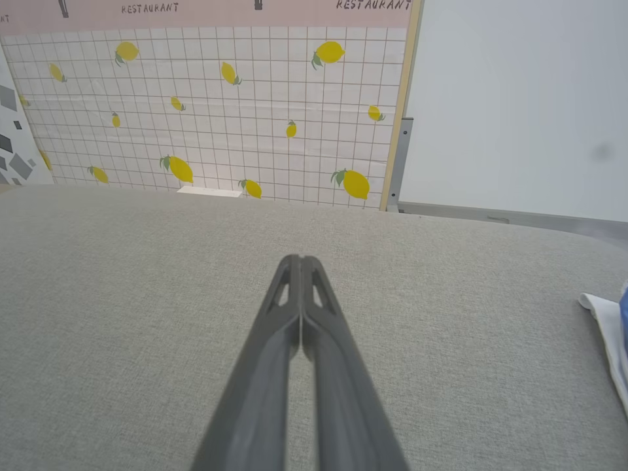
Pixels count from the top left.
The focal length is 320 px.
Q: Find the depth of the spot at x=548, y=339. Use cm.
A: Roughly 29.9 centimeters.
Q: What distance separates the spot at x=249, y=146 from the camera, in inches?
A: Roughly 39.1 inches.
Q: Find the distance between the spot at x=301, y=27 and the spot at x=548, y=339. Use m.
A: Roughly 0.840 meters.
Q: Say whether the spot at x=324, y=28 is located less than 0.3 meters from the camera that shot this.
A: No.
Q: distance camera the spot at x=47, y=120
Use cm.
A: Roughly 104.1 centimeters.
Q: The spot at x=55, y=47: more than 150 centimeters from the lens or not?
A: No.
